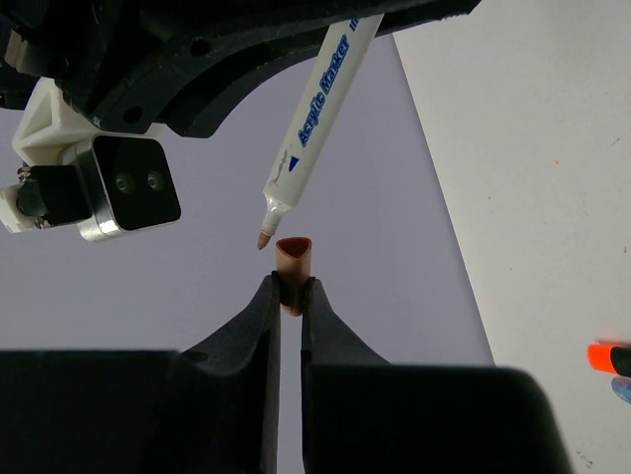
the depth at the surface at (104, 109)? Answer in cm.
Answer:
The depth is 11.6 centimeters.
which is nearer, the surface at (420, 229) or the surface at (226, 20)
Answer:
The surface at (226, 20) is nearer.
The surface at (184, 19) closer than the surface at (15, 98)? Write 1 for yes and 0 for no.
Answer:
1
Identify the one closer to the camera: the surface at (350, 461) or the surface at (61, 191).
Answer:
It's the surface at (350, 461).
